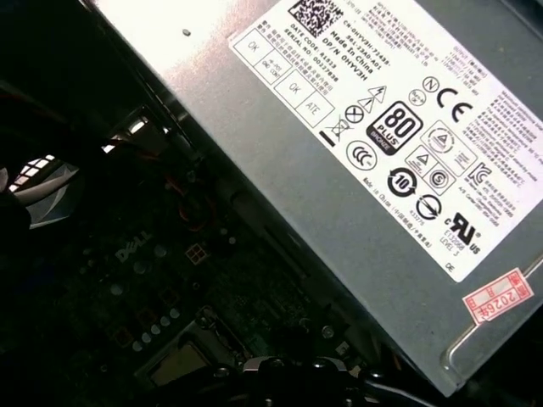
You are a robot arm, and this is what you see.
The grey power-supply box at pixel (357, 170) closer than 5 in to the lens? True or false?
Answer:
True.
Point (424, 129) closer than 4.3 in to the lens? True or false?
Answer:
True.
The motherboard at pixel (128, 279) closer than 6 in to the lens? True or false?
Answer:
False.
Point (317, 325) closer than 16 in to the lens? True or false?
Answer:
True.
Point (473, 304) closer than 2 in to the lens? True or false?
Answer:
False.
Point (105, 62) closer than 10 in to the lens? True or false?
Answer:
True.
